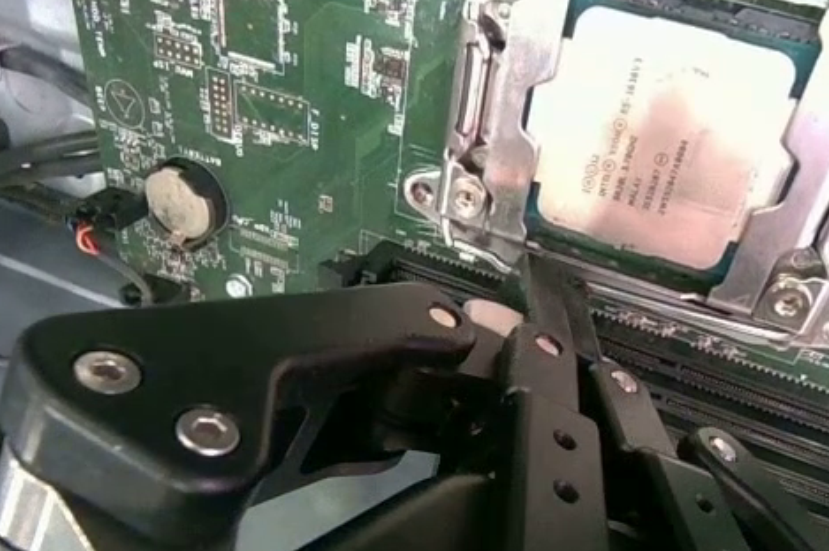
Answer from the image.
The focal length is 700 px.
1. will need to grip the processor socket seen at (660, 117), how wide is it
(in cm) Reply in plain English.
I'd say 4.9 cm.
2. How far from the green circuit board seen at (281, 59) is the processor socket seen at (660, 117)? (in cm) Reply in plain English.
My estimate is 8.7 cm.
3. Which sits in front relative to the camera, the green circuit board seen at (281, 59) or the processor socket seen at (660, 117)? Reply in plain English.
It looks like the processor socket is nearer.
